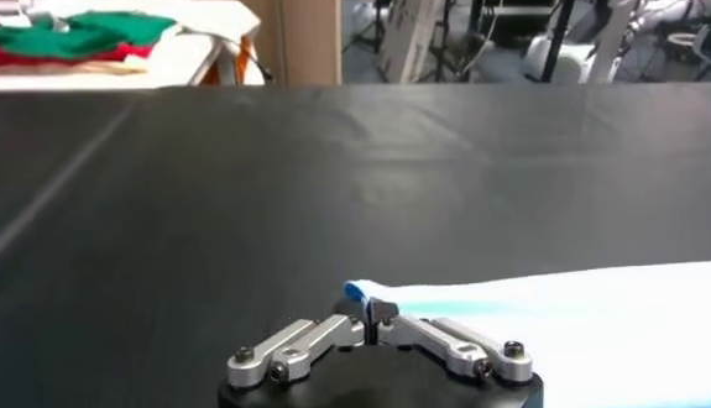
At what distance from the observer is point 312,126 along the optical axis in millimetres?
421

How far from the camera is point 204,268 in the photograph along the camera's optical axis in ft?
0.847

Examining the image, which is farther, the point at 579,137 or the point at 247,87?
the point at 247,87

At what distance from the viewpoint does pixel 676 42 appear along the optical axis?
8.969 ft

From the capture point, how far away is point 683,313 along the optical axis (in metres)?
0.248

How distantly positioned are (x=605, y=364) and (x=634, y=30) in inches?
79.90

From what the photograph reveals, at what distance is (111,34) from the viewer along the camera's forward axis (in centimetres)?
53.6

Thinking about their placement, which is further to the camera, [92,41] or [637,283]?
[92,41]

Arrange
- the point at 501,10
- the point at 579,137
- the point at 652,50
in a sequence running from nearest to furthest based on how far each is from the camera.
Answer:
1. the point at 579,137
2. the point at 652,50
3. the point at 501,10

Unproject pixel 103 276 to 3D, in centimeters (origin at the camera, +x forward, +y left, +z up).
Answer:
(25.1, 15.9, -4.6)

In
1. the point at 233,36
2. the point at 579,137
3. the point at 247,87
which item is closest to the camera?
the point at 579,137

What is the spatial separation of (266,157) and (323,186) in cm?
7.0

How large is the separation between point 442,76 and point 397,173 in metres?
2.044

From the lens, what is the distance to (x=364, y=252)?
0.274 metres

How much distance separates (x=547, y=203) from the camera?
0.323 metres

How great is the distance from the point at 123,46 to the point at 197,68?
0.116 metres

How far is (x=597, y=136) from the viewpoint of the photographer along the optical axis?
415mm

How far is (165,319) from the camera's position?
0.227m

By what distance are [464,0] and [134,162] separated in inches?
115.07

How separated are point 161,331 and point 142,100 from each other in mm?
339

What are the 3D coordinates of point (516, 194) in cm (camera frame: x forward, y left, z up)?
(33.1, -13.1, 0.7)

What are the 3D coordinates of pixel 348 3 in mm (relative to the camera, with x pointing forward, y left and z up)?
(4711, 88, 2315)

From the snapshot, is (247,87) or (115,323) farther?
(247,87)
